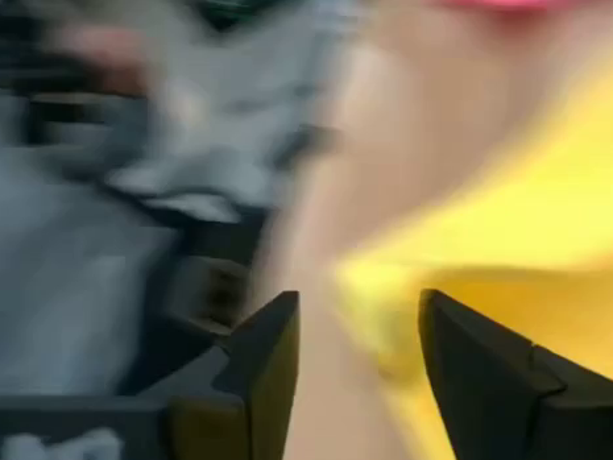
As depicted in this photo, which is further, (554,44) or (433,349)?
(554,44)

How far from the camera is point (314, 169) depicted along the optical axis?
335 mm

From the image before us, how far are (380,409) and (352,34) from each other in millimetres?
338

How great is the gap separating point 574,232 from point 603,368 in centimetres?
6.2

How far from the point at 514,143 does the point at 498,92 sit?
4.5cm

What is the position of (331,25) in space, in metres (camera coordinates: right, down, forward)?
(0.026, -0.207, 0.434)

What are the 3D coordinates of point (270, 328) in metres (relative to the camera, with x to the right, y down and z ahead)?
(-0.007, 0.018, 0.080)

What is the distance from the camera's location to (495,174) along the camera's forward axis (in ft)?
0.787

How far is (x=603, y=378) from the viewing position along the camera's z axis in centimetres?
6.1

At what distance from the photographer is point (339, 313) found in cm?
25.4

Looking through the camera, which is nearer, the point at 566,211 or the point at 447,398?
the point at 447,398

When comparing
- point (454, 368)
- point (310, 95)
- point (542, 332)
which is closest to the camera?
point (454, 368)

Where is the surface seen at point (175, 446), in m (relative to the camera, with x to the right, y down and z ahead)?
(-0.011, 0.018, 0.036)

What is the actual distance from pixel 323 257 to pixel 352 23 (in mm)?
263

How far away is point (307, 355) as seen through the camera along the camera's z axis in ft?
0.826

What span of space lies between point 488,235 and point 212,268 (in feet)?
0.550

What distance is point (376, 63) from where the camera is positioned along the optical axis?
36.2cm

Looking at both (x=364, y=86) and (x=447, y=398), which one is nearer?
(x=447, y=398)

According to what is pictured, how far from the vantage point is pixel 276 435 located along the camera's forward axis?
7.6 centimetres

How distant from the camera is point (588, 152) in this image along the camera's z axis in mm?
215

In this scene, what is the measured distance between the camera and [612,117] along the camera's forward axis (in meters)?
0.217

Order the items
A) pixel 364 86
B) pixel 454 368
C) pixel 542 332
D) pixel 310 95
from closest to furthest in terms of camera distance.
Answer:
pixel 454 368
pixel 542 332
pixel 364 86
pixel 310 95

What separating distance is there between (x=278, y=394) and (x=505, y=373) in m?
0.038
